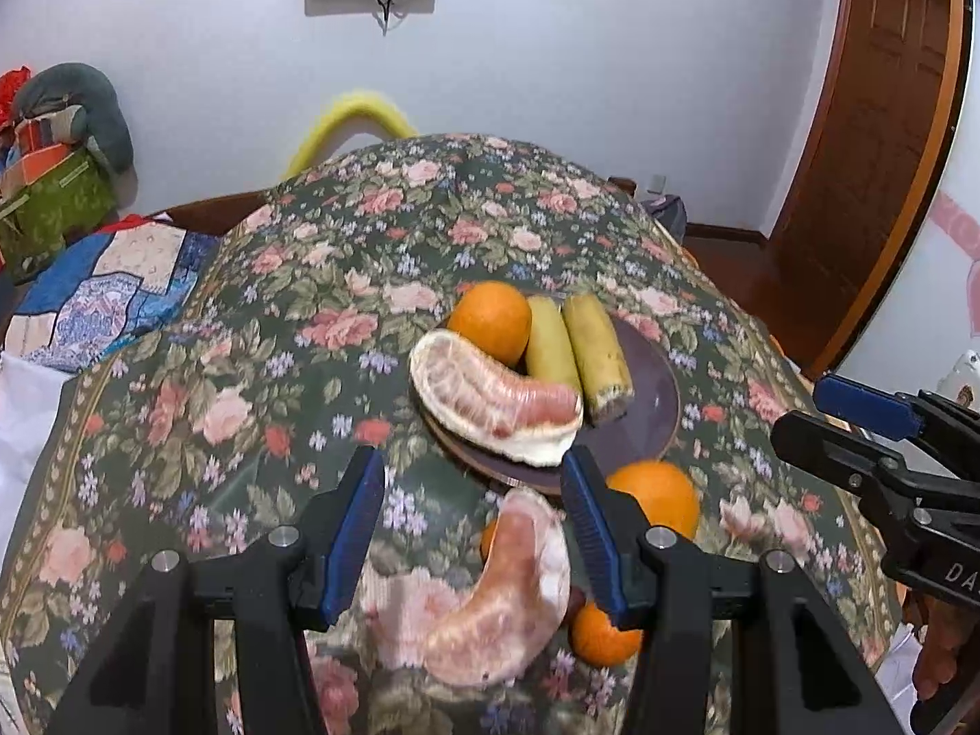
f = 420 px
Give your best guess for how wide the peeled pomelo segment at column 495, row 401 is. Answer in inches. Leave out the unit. 2.0
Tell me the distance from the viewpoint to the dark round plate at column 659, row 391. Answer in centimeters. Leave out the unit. 29.7
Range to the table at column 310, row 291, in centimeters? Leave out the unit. 35.0
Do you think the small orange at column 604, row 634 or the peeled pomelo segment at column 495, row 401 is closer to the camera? small orange
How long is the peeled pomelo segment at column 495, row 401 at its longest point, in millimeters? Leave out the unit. 113
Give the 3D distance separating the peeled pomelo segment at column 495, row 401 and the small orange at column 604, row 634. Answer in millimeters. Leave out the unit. 146
